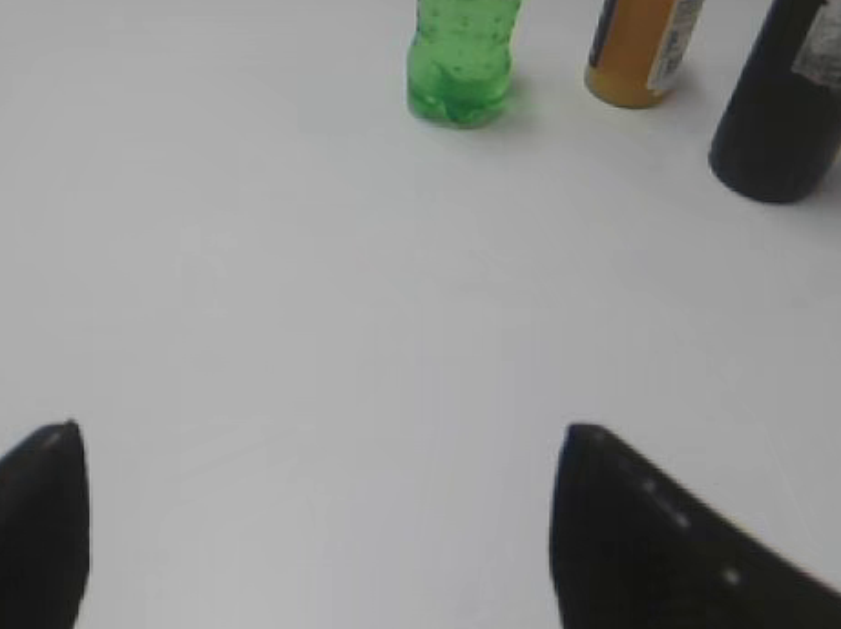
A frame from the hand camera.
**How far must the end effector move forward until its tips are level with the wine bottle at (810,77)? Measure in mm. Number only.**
296

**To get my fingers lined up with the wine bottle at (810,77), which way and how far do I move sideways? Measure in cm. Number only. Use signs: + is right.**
21.7

